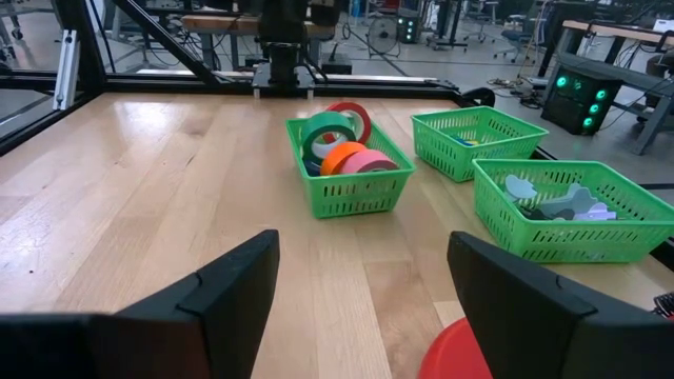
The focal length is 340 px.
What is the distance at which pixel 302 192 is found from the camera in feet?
1.298

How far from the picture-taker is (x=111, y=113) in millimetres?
569

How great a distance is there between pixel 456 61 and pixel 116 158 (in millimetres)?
3837

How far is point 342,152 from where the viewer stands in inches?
14.24

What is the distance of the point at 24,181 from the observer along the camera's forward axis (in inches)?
14.92

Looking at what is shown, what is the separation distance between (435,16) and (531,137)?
413.3cm

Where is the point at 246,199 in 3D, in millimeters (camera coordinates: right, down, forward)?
(-99, 10, 376)

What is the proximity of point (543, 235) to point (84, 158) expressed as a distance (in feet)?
1.722

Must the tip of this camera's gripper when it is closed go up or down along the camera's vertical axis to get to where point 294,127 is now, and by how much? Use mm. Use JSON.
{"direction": "up", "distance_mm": 100}

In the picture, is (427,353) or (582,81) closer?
(427,353)

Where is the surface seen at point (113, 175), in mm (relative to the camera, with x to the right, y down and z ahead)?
(-265, -18, 401)

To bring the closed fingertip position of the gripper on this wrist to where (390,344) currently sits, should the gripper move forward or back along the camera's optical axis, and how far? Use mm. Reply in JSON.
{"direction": "forward", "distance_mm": 127}

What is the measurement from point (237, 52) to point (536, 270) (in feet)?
9.351

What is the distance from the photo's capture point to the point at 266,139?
20.14 inches

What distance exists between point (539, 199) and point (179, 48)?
2.133ft

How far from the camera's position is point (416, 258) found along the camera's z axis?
312 millimetres

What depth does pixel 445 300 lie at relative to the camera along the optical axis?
27.2cm

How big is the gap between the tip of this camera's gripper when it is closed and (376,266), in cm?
19.8

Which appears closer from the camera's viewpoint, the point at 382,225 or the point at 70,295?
the point at 70,295

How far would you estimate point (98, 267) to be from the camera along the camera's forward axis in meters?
0.278

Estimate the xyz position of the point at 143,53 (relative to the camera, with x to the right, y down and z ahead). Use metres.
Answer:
(-1.647, -1.171, 2.888)

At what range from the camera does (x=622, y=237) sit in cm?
29.7

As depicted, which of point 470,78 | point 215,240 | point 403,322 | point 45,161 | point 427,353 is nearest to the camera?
point 427,353

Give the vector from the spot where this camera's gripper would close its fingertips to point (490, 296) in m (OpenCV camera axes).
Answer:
(0.027, 0.007, -0.027)

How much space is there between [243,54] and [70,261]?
112.46 inches

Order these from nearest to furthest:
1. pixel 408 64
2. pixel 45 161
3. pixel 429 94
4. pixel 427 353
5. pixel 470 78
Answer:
pixel 427 353, pixel 45 161, pixel 429 94, pixel 470 78, pixel 408 64

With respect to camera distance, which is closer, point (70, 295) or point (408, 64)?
point (70, 295)
